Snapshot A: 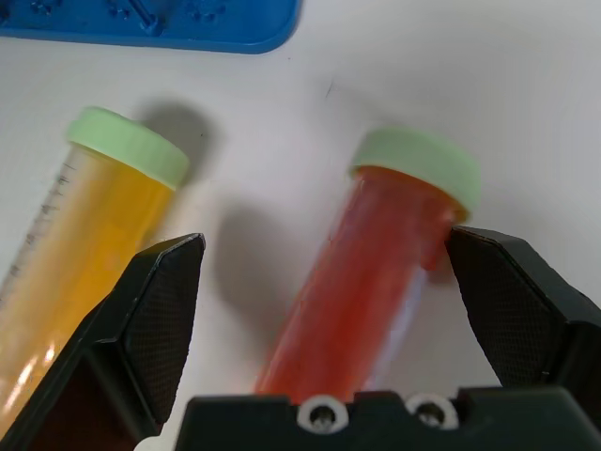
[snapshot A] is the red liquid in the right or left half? right
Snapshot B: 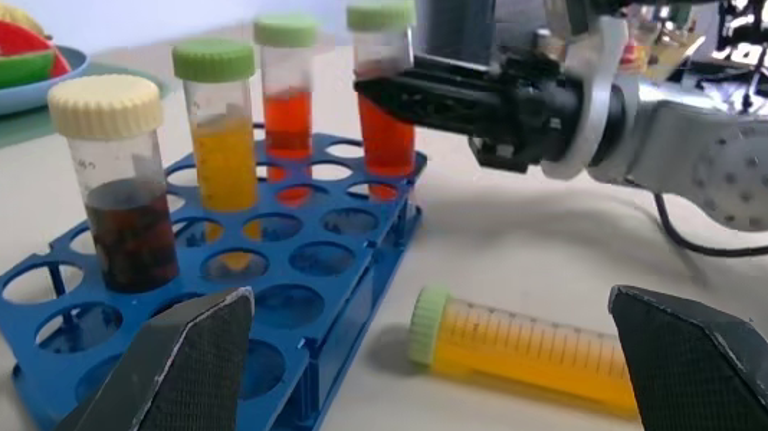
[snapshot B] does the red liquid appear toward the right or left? left
